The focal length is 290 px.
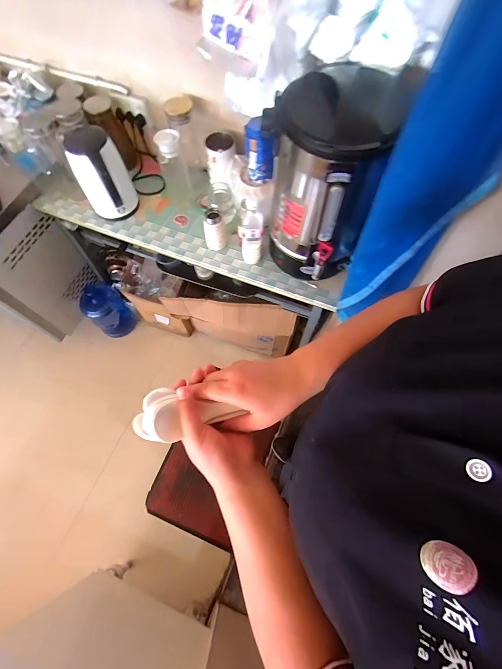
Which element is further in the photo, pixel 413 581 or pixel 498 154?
pixel 498 154

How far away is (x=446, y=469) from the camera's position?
0.170m

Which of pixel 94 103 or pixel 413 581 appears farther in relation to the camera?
pixel 94 103

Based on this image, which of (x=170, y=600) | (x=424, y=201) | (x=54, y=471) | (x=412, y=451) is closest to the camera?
(x=412, y=451)

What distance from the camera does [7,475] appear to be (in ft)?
5.099

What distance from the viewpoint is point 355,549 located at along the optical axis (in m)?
0.174

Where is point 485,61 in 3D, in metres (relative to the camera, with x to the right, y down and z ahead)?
(0.282, -0.325, 0.376)

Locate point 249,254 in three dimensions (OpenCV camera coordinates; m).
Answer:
(-0.005, -0.252, 0.964)

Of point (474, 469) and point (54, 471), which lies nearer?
point (474, 469)

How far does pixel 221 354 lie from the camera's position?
1824 millimetres

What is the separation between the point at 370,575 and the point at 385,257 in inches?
25.90

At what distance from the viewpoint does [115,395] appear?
1.695m

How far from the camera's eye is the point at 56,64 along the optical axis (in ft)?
3.429

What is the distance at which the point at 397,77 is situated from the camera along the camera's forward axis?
629 millimetres

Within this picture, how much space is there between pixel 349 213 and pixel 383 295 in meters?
0.252

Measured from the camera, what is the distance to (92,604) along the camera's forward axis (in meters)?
0.907

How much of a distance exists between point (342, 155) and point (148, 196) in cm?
83.7

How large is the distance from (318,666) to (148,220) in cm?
121.6

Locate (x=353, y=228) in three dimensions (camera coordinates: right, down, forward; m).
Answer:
(0.252, -0.254, 0.738)

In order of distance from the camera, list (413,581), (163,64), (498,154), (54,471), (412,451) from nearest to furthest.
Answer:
(413,581) → (412,451) → (498,154) → (163,64) → (54,471)

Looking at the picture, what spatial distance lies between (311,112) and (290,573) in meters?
0.831

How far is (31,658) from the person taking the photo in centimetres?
63.1

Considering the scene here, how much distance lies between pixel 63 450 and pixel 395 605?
191.4 cm
